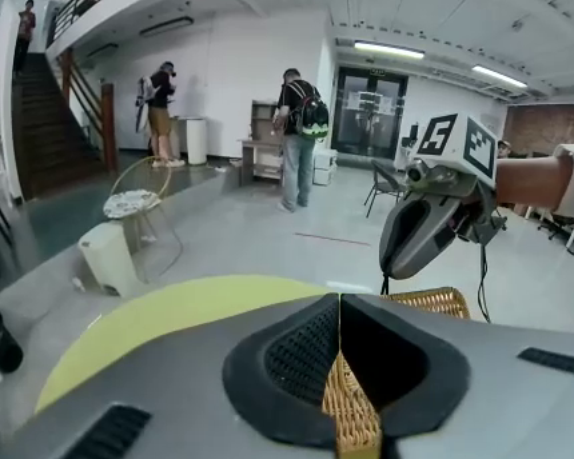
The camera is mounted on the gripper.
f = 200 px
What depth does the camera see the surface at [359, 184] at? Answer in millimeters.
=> 3410 mm
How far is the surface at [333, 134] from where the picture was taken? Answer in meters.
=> 4.332 m
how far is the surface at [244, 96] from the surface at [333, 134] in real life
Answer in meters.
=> 2.367 m
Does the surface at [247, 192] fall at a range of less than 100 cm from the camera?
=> no
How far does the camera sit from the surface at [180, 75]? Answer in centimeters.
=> 289.6 cm
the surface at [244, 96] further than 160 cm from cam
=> yes
